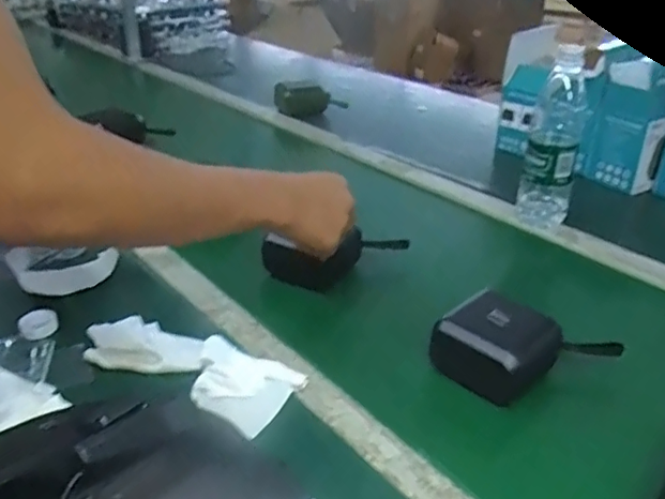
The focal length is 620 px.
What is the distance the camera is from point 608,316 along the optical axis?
927 mm

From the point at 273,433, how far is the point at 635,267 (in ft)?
1.61

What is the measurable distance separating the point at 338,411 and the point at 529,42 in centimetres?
77.0

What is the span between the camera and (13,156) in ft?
1.12

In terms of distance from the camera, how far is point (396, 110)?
131.5 centimetres

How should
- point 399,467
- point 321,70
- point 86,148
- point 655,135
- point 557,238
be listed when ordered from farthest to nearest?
point 321,70
point 655,135
point 557,238
point 399,467
point 86,148

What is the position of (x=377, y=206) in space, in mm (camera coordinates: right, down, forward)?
(76, -74, 1056)

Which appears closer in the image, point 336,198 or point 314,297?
point 336,198

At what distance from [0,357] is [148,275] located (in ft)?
0.54

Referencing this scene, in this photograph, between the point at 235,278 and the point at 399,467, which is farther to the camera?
the point at 235,278

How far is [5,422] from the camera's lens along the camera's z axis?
482mm

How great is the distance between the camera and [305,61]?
176.7 cm

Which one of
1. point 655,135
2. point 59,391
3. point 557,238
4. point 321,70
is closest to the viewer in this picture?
point 59,391

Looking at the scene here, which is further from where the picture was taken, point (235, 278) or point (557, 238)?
point (557, 238)

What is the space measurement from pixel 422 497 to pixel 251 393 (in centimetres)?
16.7

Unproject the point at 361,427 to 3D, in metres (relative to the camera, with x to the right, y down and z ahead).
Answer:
(0.023, 0.143, 0.498)

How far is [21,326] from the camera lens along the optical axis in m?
0.58

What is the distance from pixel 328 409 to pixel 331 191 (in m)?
0.20

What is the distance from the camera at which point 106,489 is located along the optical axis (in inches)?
15.23

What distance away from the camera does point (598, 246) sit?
2.523 feet

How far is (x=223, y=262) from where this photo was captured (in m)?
0.69

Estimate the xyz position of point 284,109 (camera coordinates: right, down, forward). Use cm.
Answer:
(-9.8, -28.5, 126.7)

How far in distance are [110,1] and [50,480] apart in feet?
6.58
